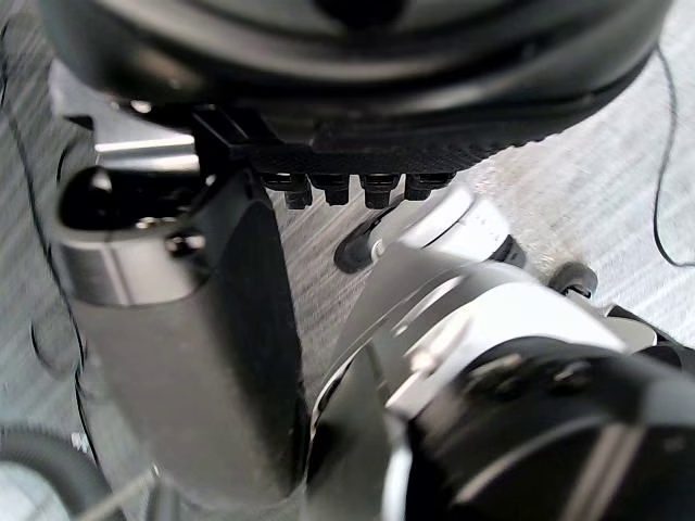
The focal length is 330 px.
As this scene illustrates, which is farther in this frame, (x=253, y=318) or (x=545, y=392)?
(x=545, y=392)

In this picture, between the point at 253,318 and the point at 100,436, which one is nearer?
the point at 253,318

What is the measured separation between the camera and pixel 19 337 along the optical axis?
749 millimetres

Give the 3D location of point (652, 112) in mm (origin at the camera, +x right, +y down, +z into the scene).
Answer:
(487, -249, 527)

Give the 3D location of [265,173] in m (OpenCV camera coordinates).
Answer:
(-0.022, -0.023, 0.081)

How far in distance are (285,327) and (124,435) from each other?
943 millimetres

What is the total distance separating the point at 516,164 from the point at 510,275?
0.512 meters

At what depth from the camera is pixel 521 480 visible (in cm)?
6.9

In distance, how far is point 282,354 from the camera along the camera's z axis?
67 mm

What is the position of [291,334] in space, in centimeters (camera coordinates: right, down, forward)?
(-1.4, 1.5, 7.3)

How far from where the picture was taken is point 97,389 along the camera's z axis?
2.443 ft

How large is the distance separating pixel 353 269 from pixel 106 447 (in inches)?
29.10

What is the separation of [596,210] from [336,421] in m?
0.650

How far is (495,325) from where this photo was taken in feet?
0.360

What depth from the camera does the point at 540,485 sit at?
0.067m

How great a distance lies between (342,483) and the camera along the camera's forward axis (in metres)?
0.075

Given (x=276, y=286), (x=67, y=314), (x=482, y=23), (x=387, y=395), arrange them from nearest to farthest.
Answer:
(x=482, y=23), (x=276, y=286), (x=387, y=395), (x=67, y=314)

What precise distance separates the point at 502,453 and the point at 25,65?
95.7cm

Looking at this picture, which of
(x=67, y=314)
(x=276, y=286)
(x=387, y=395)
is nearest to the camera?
(x=276, y=286)

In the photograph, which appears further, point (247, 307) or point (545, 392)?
point (545, 392)

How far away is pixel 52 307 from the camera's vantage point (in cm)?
72.2

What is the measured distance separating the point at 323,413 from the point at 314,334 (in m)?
0.567

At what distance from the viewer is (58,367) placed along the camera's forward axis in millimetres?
753
